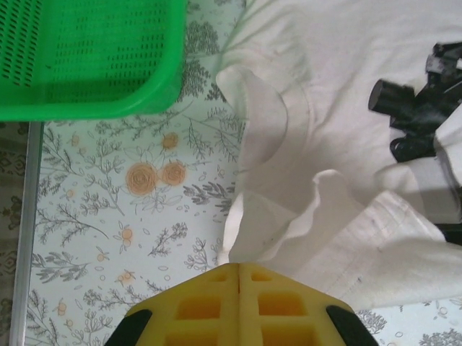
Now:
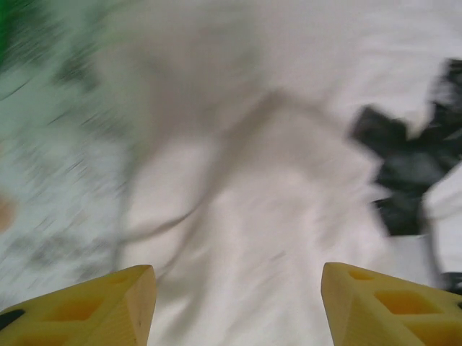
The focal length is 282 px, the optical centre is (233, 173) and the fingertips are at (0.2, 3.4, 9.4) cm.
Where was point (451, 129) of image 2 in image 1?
[447, 85]
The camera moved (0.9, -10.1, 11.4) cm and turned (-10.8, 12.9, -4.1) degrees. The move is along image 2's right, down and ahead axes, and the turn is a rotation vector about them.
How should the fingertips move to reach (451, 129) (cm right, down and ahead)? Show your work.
Same point in image 1: (447, 85)
Lens distortion: small
Without the rotation = (447, 85) rotated by (10.8, -12.9, 4.1) degrees = (378, 52)
Parallax in y = 52 - 129 = -77 px
Pixels from centre = 52 - 173 = -121 px
Depth = (focal length * move down - pixels from centre * move ahead) / parallax = (282 * (-10.1) - (-121) * 11.4) / (-77) = (-2848.2 - (-1379.4)) / (-77) = -1468.8 / (-77) = 19.1 cm
Right of the camera ≈ 15.0 cm
Down from the camera ≈ -3.0 cm
Offset = (right, down, depth) - fingertips = (15.0, -3.0, 19.1) - (0.2, 3.4, 9.4) = (14.8, -6.4, 9.7) cm
Between the fingers? no
